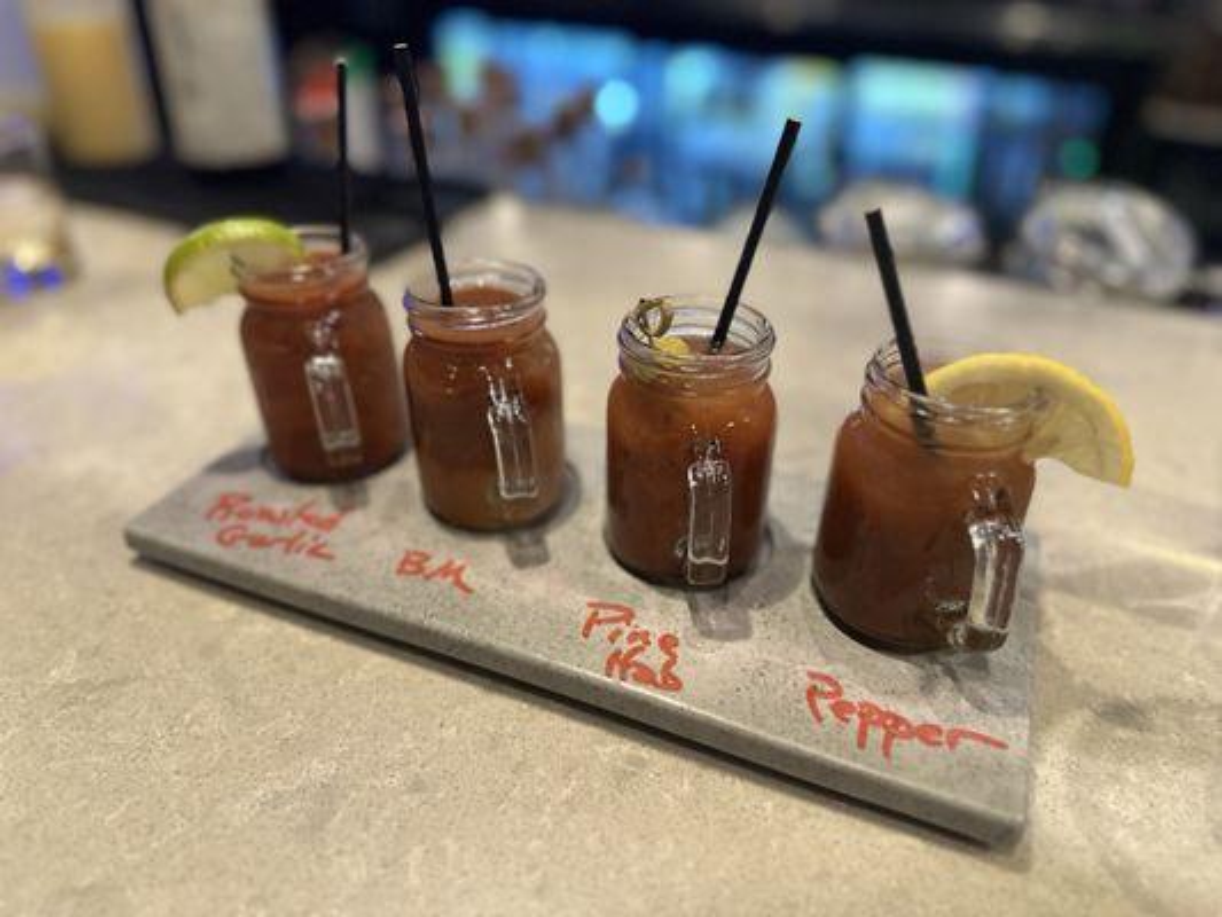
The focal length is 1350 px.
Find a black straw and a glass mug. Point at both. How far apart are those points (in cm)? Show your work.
Black straw: pixel (423, 166), depth ≈ 42.5 cm
Glass mug: pixel (925, 516), depth ≈ 40.0 cm
Offset in the image plane ≈ 18.7 cm
Depth offset = 42.5 − 40.0 = 2.5 cm
Straight-line distance = √(offset in the image plane² + depth offset²) = √(18.7² + 2.5²) = 18.9 cm
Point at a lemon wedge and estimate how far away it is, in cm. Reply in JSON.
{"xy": [1060, 413], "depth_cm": 39.3}
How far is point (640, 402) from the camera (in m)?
0.424
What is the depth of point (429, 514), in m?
0.482
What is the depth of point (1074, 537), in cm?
50.7
